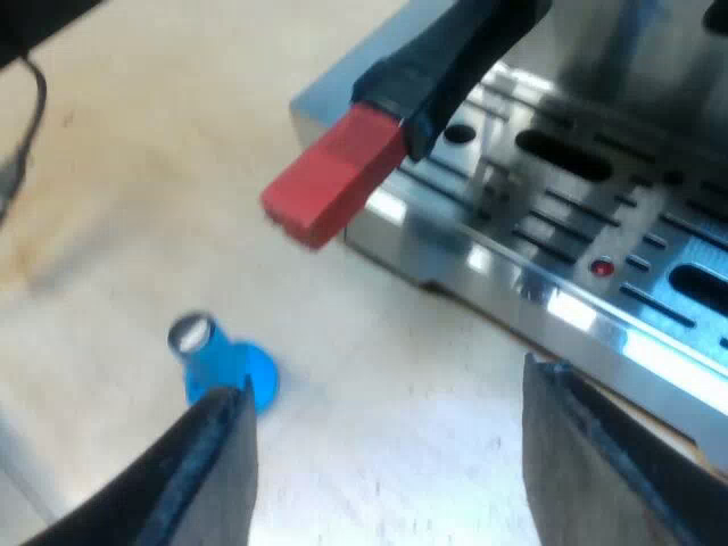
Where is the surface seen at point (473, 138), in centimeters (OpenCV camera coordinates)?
(5.6, -8.4, 39.5)

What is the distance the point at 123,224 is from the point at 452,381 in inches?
9.80

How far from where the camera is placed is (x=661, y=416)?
32.7 centimetres

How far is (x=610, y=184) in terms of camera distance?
36.3cm

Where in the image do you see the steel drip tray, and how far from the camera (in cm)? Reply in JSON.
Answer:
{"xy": [592, 205], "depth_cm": 35.8}

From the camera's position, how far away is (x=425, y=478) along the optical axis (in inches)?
13.74

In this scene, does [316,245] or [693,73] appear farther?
[693,73]

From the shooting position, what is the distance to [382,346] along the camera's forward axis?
393 millimetres

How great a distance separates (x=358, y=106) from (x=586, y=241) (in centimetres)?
16.9

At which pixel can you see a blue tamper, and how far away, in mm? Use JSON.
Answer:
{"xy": [224, 366], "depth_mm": 353}

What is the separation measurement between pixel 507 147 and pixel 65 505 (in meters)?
0.304

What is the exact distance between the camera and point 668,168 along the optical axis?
36.5 cm

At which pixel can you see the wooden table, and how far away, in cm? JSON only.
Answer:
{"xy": [148, 171], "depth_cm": 49.6}

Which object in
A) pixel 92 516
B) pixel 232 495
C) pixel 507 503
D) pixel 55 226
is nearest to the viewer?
pixel 92 516

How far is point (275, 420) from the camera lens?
0.377 m

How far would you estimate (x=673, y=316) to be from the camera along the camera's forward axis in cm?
32.0

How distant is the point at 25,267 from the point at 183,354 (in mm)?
198

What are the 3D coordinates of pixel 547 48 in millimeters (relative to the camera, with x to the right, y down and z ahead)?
(97, -133, 391)

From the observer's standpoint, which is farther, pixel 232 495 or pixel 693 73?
pixel 693 73

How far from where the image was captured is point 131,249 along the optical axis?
0.457 meters
